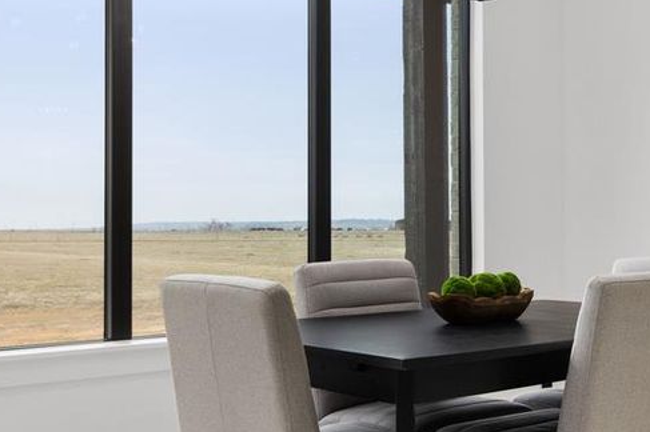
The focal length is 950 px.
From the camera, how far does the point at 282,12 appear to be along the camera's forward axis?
12.7ft

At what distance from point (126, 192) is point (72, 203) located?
0.18 m

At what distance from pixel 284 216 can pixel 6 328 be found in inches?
45.1

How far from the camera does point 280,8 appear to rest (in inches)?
152

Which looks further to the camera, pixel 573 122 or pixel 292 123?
pixel 573 122

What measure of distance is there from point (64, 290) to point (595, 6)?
2.81 m

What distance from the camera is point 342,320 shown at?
107 inches

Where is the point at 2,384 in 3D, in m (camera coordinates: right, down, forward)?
(-0.99, 0.52, 3.07)

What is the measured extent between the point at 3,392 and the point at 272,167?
1.32 metres

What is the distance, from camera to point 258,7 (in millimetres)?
3799

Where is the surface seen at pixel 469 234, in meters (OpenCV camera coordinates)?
(0.69, 0.09, 4.49)

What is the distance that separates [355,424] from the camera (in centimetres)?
254

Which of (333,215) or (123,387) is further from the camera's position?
(333,215)

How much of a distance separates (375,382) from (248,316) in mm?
361

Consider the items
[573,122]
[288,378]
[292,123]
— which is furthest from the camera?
[573,122]

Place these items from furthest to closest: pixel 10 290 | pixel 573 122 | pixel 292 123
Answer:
pixel 573 122
pixel 292 123
pixel 10 290

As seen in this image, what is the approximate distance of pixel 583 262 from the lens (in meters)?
4.61

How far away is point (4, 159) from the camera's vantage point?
10.7 feet

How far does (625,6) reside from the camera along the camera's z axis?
173 inches

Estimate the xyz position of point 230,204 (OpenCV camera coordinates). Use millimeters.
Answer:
(-360, -44, 3721)

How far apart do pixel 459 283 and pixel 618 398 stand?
0.61 meters

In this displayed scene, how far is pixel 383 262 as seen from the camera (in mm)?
3151
